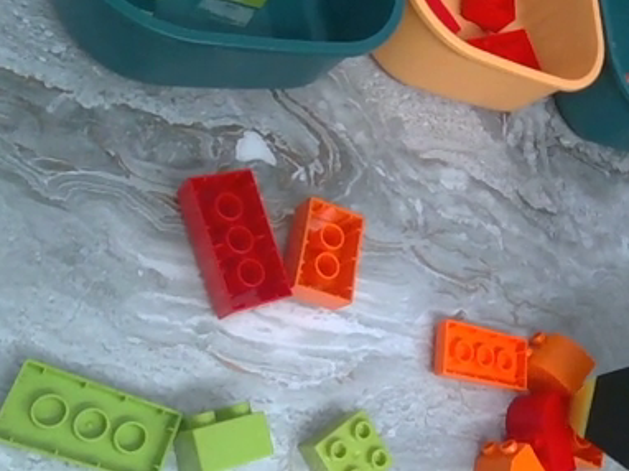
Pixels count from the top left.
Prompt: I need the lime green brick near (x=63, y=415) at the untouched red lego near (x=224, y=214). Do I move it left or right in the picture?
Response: Right

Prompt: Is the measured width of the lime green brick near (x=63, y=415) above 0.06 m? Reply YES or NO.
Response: NO

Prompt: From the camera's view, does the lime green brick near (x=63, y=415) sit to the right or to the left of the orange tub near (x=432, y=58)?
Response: Left

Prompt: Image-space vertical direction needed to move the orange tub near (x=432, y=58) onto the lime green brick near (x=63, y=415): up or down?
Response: Down

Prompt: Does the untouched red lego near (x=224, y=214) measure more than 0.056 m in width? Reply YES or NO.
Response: NO

